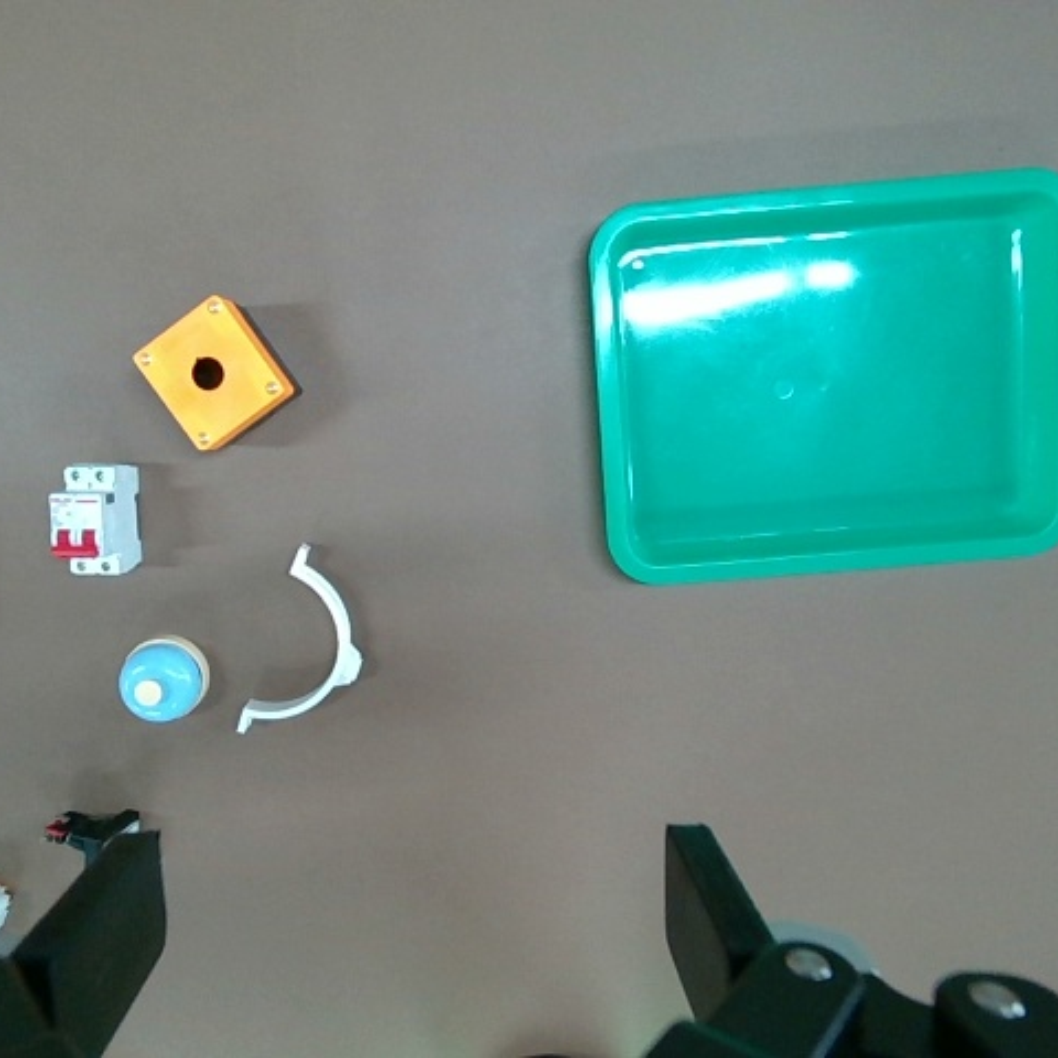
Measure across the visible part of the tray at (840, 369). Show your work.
Actual size ≈ 26.4 cm
Opposite edges: (830, 187), (860, 567)
Apparent size = √((860 − 830)² + (567 − 187)²) = 381 px
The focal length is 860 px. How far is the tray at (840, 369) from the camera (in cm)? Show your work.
Depth = focal length × actual size / apparent size = 860 × 26.4 / 381 = 59.6 cm
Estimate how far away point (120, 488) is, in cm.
60.9
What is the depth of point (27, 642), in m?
0.663
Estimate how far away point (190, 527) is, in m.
0.646
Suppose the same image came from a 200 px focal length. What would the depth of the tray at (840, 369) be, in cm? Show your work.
Depth = focal length × actual size / apparent size = 200 × 26.4 / 381 = 13.9 cm
